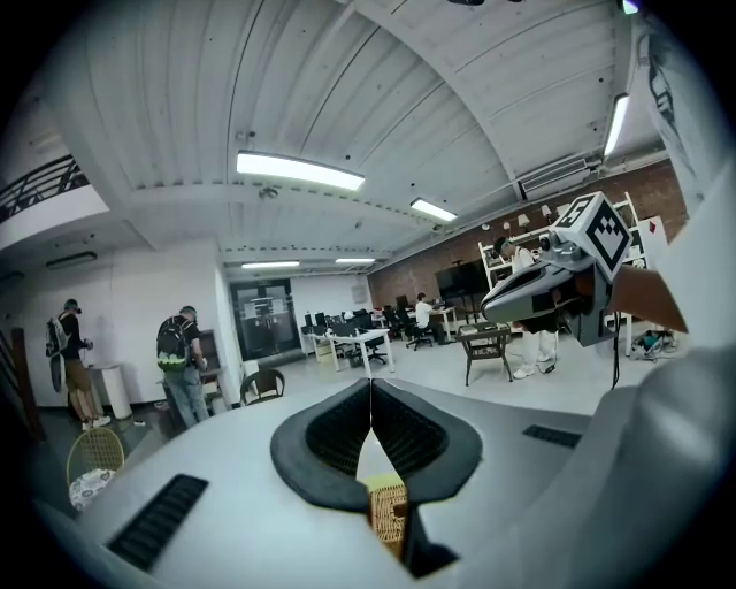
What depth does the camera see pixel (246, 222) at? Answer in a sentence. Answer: In camera coordinates, pixel (246, 222) has a depth of 90.4 in.
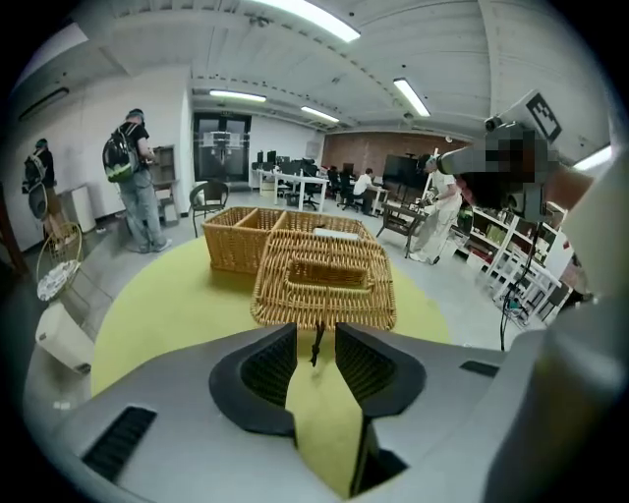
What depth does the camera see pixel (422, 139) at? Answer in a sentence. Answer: In camera coordinates, pixel (422, 139) has a depth of 109.5 in.
